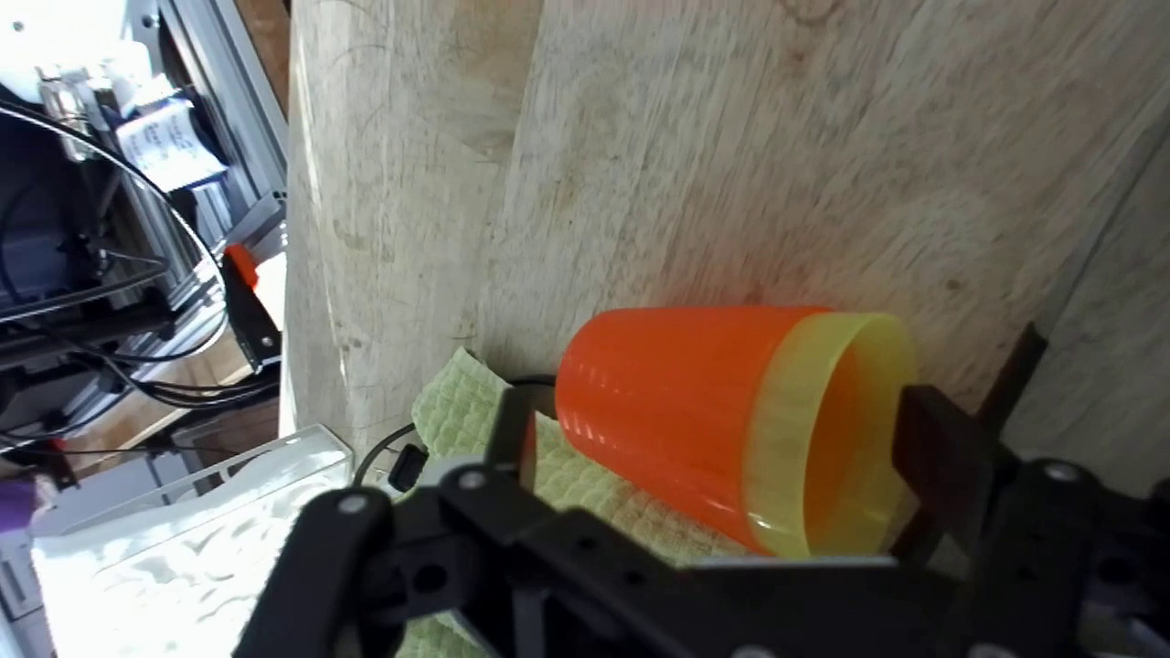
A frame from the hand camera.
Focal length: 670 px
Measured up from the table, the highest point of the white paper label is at 20 millimetres.
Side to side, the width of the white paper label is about 47 millimetres.
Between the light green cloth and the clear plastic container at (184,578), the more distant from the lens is the clear plastic container.
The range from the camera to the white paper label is 477 millimetres.
